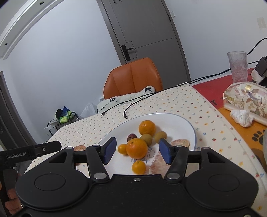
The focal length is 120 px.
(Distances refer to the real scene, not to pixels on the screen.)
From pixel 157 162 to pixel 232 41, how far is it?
0.90 metres

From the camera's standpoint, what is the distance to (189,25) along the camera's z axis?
103.3 centimetres

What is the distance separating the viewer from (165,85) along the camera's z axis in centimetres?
176.0

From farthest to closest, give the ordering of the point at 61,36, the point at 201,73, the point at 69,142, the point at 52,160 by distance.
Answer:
the point at 61,36 > the point at 201,73 > the point at 69,142 > the point at 52,160

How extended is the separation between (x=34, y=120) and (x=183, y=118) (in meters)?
2.90

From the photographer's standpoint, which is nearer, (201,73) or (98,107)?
(98,107)

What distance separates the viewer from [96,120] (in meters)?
0.52

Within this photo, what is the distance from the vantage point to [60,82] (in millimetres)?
1717

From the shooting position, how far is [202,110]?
30.6cm

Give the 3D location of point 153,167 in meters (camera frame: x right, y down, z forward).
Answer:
(0.026, 0.090, 0.181)

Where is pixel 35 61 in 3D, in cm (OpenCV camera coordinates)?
(-179.5, -85.9, 152.9)

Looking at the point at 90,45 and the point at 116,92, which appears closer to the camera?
the point at 116,92

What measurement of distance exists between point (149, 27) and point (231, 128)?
167.5 centimetres

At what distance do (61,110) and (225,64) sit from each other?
2247 mm

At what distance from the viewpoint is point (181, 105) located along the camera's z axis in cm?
38.2

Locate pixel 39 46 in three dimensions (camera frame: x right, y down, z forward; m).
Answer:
(-1.684, -1.107, 1.422)

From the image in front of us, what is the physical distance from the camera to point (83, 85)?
1753mm

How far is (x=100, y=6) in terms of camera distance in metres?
1.25

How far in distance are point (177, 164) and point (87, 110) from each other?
1736 millimetres

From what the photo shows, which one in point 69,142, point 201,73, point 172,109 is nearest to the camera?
point 172,109

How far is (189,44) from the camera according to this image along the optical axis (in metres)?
1.25

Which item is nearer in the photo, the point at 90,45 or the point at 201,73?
the point at 201,73

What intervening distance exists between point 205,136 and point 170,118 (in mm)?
87
